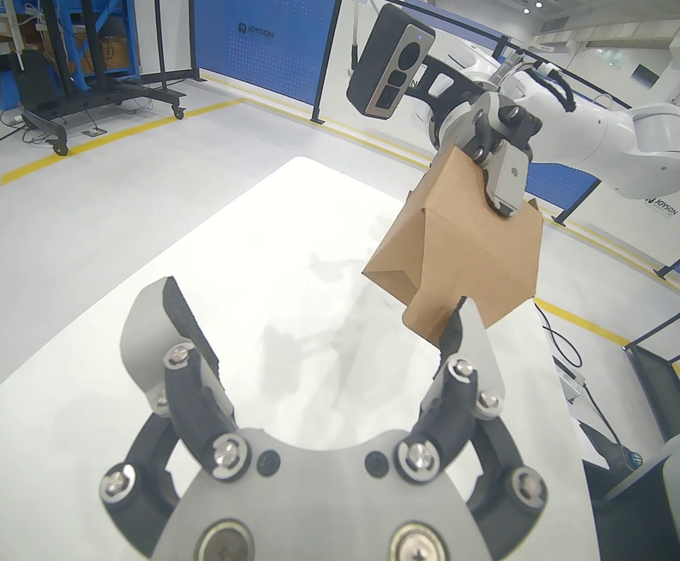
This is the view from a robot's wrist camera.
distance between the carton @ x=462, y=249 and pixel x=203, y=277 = 283 millimetres
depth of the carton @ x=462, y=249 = 136 millimetres
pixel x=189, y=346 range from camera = 79 millimetres
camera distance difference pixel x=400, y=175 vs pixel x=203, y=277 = 2081 millimetres
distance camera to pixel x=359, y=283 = 383 millimetres
